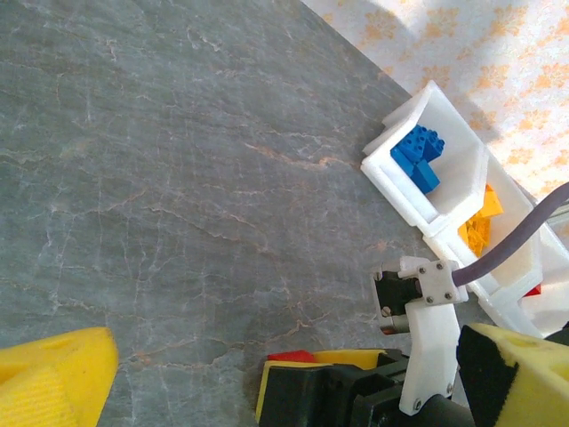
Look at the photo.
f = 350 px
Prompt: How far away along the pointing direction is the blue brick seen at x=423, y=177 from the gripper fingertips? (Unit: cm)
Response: 35.0 cm.

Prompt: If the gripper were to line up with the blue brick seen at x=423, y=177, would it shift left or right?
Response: Right.

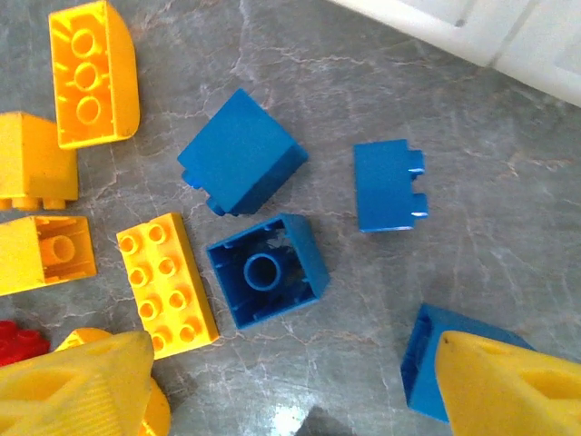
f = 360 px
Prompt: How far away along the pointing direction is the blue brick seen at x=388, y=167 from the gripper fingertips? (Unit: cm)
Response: 5.1 cm.

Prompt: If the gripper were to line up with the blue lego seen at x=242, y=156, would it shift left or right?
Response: Left.

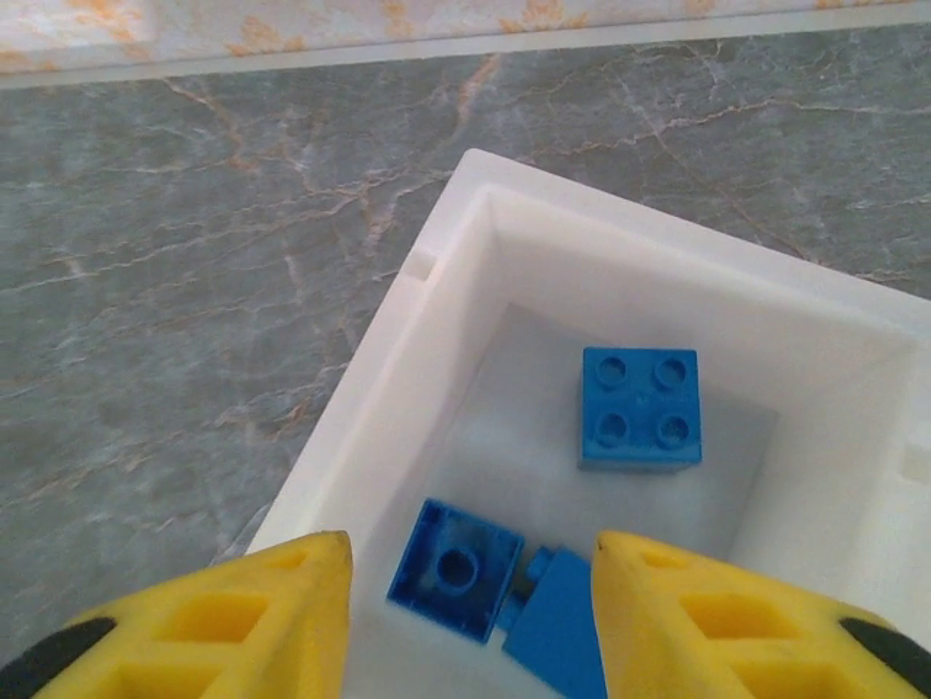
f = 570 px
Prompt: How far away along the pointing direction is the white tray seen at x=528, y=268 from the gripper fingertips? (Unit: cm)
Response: 9.2 cm.

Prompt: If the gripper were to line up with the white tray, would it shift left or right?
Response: Right.

